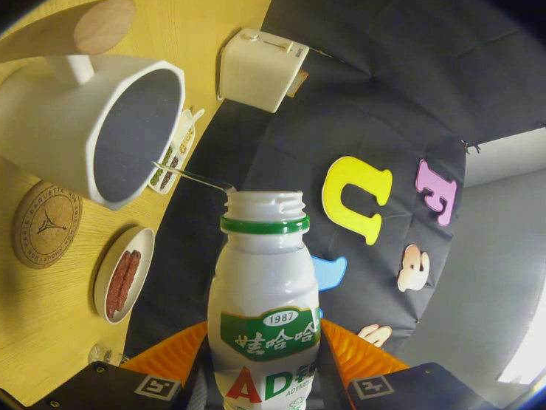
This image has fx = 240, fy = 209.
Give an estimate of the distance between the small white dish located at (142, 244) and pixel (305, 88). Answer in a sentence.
A straight line from the small white dish located at (142, 244) to pixel (305, 88) would be 0.851 m long.
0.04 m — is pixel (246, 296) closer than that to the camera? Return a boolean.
false
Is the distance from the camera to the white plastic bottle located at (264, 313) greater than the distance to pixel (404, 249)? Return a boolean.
false
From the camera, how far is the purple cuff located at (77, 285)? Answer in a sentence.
I can't see the purple cuff here.
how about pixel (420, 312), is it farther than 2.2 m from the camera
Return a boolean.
false
